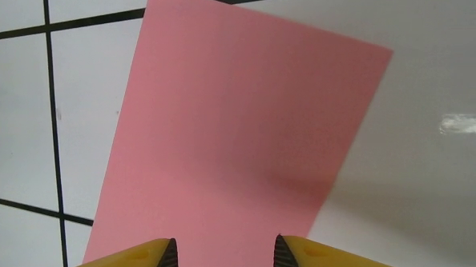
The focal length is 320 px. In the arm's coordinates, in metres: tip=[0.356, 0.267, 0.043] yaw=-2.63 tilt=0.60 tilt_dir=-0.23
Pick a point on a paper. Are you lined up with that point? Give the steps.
Paper: at (235, 157)
Going straight down, the gripper lands at: (262, 220)
Gap right in the image ≈ -0.010 m
Gap up in the image ≈ 0.024 m
Image right, in the arm's axes = (cos(yaw), sin(yaw)) = (cos(-2.63), sin(-2.63)) = (-0.872, -0.490)
Image up, in the arm's axes = (-sin(yaw), cos(yaw)) = (0.490, -0.872)
Move = gap right × image right + gap up × image up = -0.010 × (-0.872, -0.490) + 0.024 × (0.490, -0.872) = (0.020, -0.016) m
Target = tip + move = (0.356, 0.267) + (0.020, -0.016) = (0.376, 0.251) m
Length of the move = √(0.020² + (-0.016)²) = 0.026 m
Lined up (within 0.02 m)? 0.026 ≥ 0.02, so no
